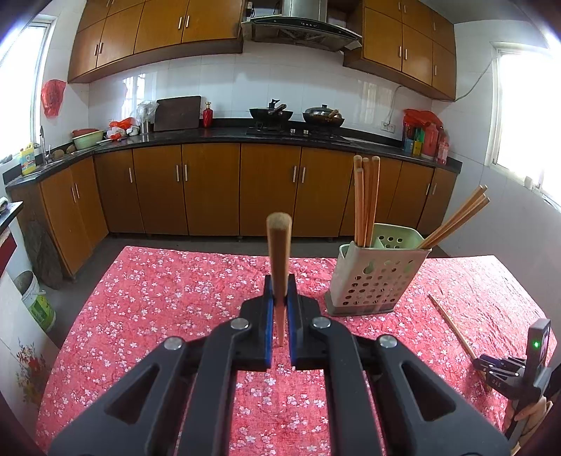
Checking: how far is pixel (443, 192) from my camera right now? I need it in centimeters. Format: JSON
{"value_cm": 151.4}
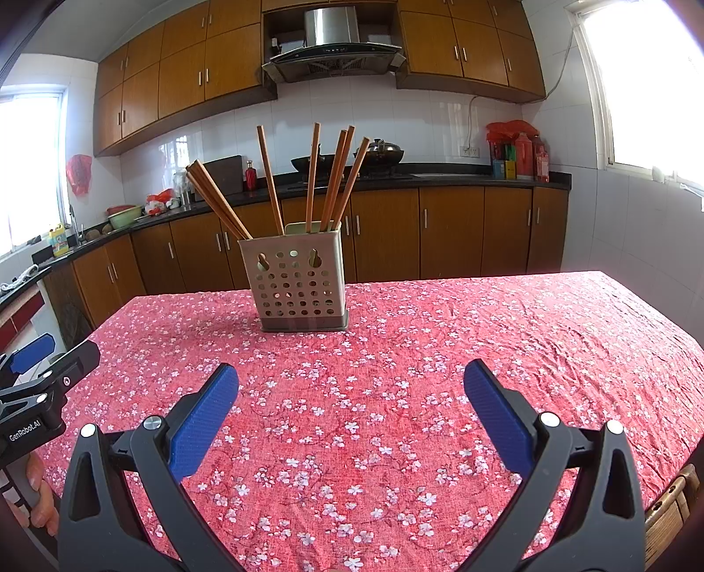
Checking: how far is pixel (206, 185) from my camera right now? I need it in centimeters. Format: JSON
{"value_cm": 26.8}
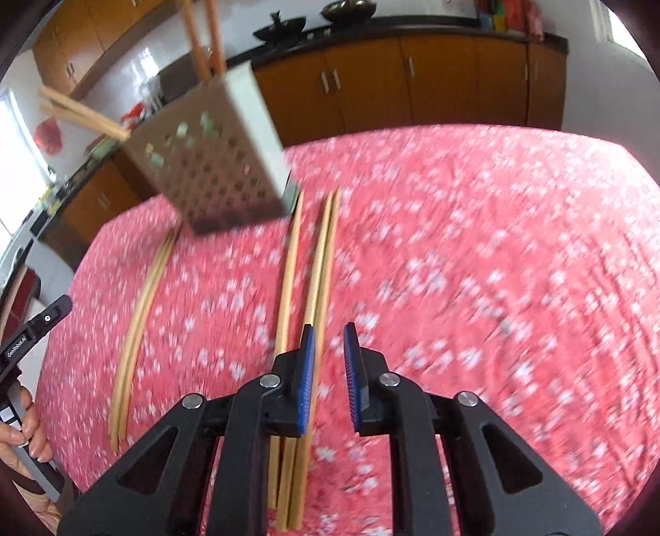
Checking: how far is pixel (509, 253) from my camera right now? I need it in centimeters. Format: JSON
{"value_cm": 15.2}
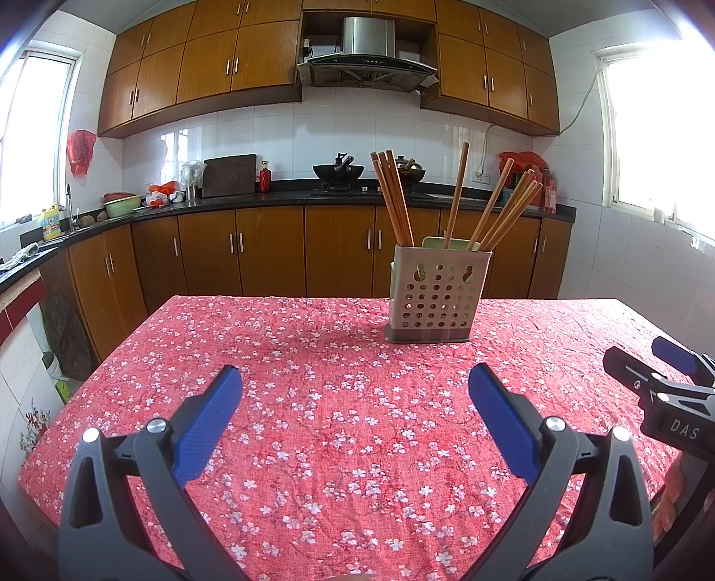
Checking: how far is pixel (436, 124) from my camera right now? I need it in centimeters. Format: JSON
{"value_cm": 173.0}
